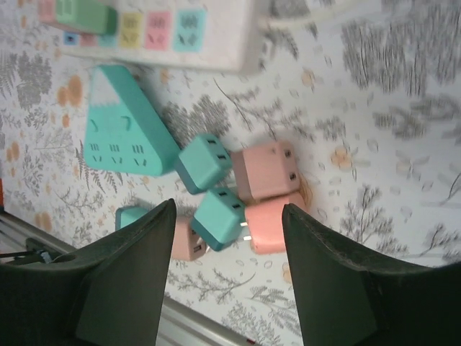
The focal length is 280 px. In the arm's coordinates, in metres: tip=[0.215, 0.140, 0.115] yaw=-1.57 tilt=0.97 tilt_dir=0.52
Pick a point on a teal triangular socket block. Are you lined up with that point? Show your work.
Teal triangular socket block: at (128, 140)
Spot straight below the gripper: (293, 191)
Offset right in the picture ≈ -0.175 m
Offset up in the picture ≈ 0.042 m
Picture right, in the arm's axes = (cos(yaw), sin(yaw)) = (cos(-1.57), sin(-1.57)) = (0.001, -1.000)
Picture up, in the arm's axes = (-sin(yaw), cos(yaw)) = (1.000, 0.001)
Move = offset right × picture right + offset up × picture up = -0.175 × (0.001, -1.000) + 0.042 × (1.000, 0.001) = (0.042, 0.175) m
Target = tip + move = (0.215, 0.140) + (0.042, 0.175) = (0.257, 0.315) m
Distance to move = √(0.042² + 0.175²) = 0.180 m
Lined up (within 0.02 m)? 0.180 ≥ 0.02, so no
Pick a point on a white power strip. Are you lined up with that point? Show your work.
White power strip: at (217, 35)
Spot straight below the gripper: (293, 191)
Offset right in the picture ≈ -0.059 m
Offset up in the picture ≈ 0.122 m
Picture right, in the arm's axes = (cos(yaw), sin(yaw)) = (cos(-1.57), sin(-1.57)) = (0.001, -1.000)
Picture up, in the arm's axes = (-sin(yaw), cos(yaw)) = (1.000, 0.001)
Move = offset right × picture right + offset up × picture up = -0.059 × (0.001, -1.000) + 0.122 × (1.000, 0.001) = (0.122, 0.059) m
Target = tip + move = (0.215, 0.140) + (0.122, 0.059) = (0.337, 0.199) m
Distance to move = √(0.122² + 0.059²) = 0.136 m
Lined up (within 0.02 m)? 0.136 ≥ 0.02, so no
